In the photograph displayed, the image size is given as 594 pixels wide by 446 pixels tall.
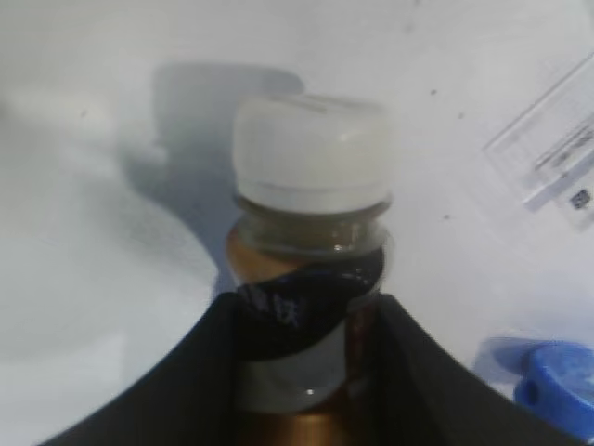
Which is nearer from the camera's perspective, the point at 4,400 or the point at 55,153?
the point at 55,153

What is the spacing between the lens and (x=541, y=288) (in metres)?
0.16

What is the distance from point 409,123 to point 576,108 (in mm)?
47

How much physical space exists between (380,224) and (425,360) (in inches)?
2.14

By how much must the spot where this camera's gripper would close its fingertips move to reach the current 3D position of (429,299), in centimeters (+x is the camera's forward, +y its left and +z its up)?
(3.0, -4.1, 0.2)

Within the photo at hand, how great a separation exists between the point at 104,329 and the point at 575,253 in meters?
0.15

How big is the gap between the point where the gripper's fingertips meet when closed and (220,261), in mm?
32

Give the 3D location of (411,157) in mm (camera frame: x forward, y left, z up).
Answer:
(128, -32, 14)

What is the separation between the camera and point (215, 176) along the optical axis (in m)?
0.12

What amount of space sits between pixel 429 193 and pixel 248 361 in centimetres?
7.1

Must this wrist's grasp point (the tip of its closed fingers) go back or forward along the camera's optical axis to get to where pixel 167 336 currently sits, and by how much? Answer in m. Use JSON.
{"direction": "forward", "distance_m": 0.020}

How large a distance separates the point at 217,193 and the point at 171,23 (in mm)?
43

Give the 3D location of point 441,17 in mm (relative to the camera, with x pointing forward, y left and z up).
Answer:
(114, -35, 47)

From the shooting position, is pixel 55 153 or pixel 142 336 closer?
pixel 55 153

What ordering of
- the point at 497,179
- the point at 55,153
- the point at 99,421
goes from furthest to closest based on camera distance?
1. the point at 497,179
2. the point at 55,153
3. the point at 99,421

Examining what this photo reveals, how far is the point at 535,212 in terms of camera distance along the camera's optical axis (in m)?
0.14

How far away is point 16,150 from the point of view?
0.11 m

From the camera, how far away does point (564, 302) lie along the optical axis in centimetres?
16.0

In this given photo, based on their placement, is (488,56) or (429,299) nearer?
(488,56)

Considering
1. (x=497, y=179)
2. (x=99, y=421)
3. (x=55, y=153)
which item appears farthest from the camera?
(x=497, y=179)

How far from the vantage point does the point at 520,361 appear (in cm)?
16.9

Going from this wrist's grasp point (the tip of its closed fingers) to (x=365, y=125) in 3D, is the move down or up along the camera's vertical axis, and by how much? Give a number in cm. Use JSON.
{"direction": "up", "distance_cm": 5.3}

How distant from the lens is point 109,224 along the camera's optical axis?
123 millimetres

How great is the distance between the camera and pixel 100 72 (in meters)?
0.11

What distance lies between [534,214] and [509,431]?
0.10 meters

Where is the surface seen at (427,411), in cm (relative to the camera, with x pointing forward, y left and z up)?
(7.3, -2.0, -3.2)

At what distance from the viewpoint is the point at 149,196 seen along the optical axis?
0.12 m
